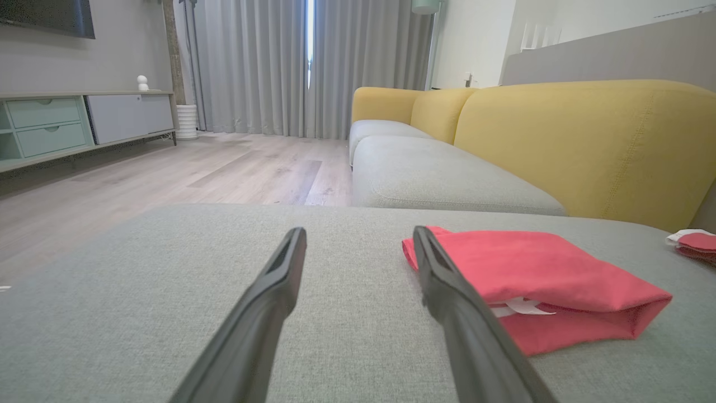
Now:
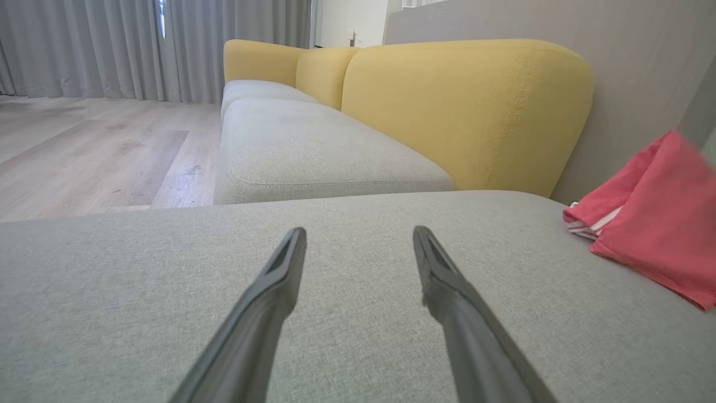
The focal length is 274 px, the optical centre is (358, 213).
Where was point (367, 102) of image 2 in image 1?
[481, 138]
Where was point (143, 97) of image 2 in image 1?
[288, 134]
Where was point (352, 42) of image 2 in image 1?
[468, 83]
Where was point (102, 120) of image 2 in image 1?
[262, 150]
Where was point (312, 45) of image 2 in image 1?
[428, 87]
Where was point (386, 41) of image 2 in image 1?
[503, 82]
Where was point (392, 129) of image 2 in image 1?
[505, 162]
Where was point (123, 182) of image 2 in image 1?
[280, 196]
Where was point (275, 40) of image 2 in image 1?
[395, 85]
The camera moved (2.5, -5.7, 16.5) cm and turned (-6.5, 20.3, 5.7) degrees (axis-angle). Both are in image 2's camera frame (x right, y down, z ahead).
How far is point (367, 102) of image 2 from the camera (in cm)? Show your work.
Match in image 1: (481, 138)
Lens distortion: small
With the camera's turn undone = (481, 138) rotated by (6.5, -20.3, -5.7) degrees = (370, 104)
Disparity in x = 370 − 367 = 3 px, too small to triangulate
Depth ≈ 122.4 cm
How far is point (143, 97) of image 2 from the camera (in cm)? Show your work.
Match in image 1: (288, 134)
Lens distortion: small
With the camera's turn undone = (288, 134) rotated by (6.5, -20.3, -5.7) degrees = (150, 95)
Disparity in x = 150 − 143 = 7 px, too small to triangulate
Depth ≈ 281.3 cm
